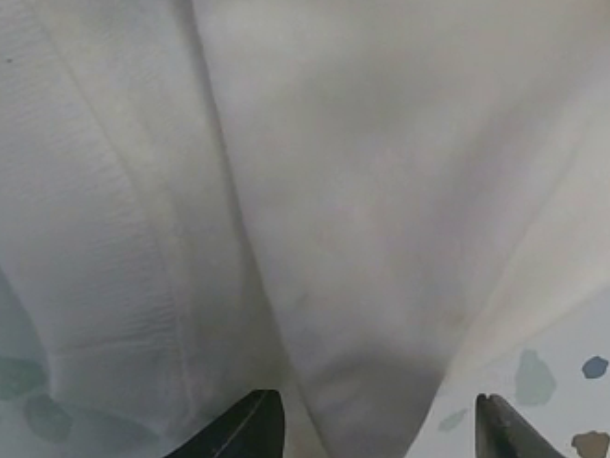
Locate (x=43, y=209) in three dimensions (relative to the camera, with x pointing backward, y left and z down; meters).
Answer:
(-0.127, 0.042, -0.003)

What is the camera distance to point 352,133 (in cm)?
13.4

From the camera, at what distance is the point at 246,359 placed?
0.492 feet

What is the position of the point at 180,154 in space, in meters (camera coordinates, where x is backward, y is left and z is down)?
(-0.131, 0.021, -0.013)

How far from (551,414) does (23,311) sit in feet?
0.45

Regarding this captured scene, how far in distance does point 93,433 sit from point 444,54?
0.10 metres

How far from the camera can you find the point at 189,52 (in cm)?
12.5

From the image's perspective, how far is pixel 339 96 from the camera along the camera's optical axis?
0.429 ft

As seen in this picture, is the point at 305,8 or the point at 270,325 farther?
the point at 270,325

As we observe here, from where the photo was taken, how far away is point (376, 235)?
0.14 m

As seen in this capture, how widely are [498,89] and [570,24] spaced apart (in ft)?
0.06

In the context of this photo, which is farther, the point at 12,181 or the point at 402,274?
the point at 402,274

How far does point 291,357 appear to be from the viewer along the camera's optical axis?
0.15 metres

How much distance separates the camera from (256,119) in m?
0.13

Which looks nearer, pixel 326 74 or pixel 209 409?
pixel 326 74

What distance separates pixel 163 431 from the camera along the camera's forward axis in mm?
151

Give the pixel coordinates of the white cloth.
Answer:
[424,115]

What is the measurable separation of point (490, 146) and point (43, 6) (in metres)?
0.08
